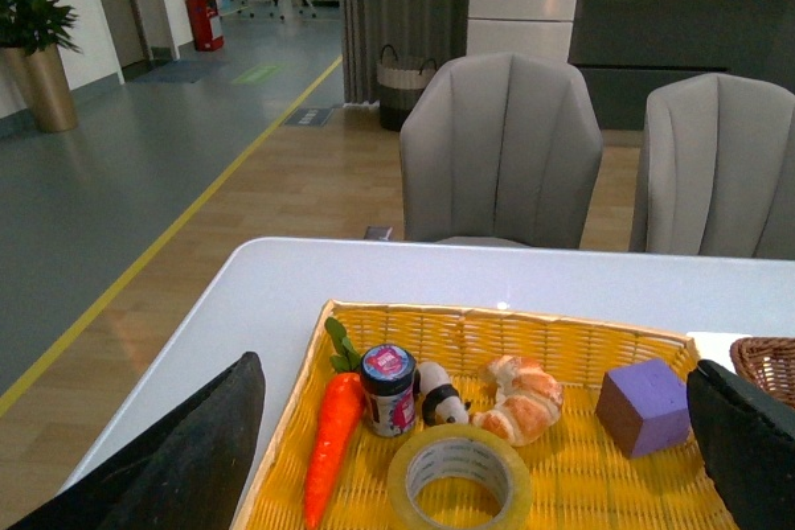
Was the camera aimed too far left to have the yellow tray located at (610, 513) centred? yes
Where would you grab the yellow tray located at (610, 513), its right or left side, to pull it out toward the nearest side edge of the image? right
